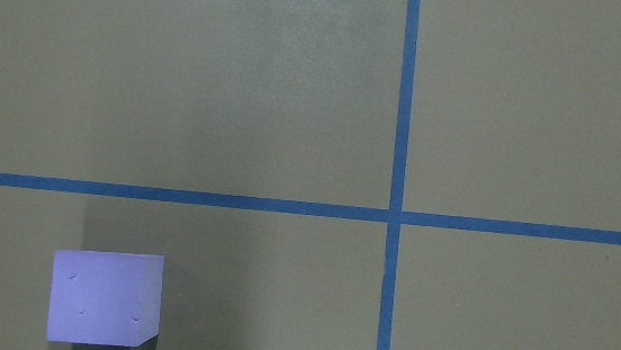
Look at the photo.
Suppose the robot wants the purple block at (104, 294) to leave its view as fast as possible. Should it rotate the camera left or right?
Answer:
right
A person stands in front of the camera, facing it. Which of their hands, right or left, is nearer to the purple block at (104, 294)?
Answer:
right
